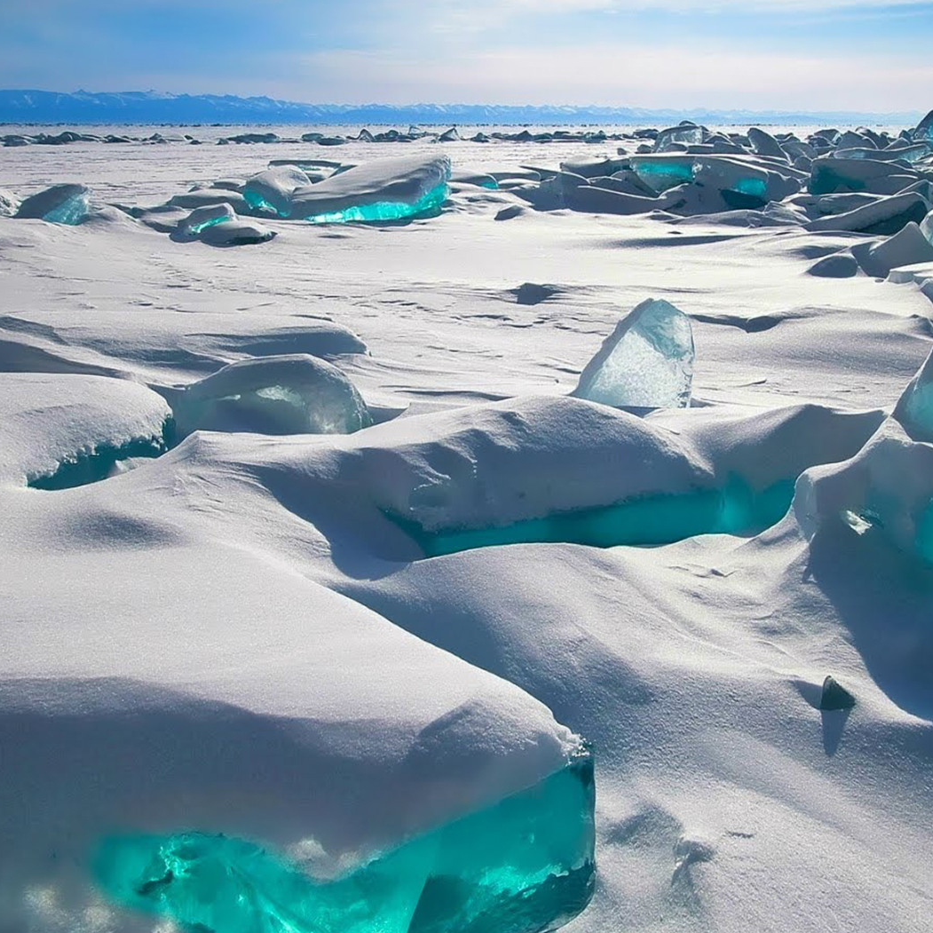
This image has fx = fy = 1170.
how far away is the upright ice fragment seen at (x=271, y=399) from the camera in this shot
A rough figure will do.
2.4 metres
